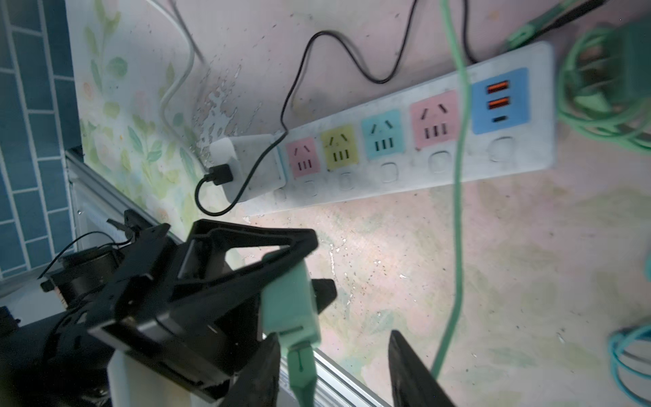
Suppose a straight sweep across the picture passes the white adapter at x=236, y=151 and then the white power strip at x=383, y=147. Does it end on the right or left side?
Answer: right
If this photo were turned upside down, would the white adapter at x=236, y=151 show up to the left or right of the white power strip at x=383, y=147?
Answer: right
